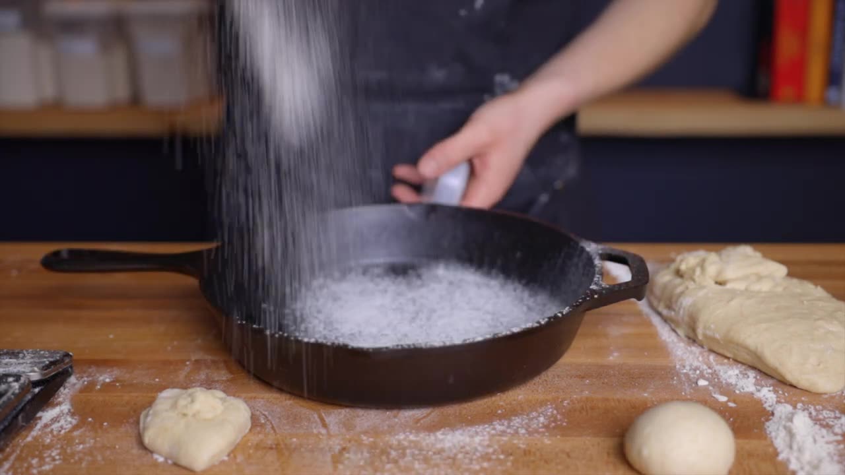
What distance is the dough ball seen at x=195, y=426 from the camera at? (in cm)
79.2 centimetres
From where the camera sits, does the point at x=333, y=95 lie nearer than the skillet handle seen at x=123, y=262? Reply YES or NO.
NO
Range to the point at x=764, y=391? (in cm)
86.3 centimetres
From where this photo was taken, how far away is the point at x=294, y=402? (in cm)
85.5 centimetres
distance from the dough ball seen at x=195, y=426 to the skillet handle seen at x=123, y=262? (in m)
0.208 metres
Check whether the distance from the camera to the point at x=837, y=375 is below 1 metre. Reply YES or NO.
YES
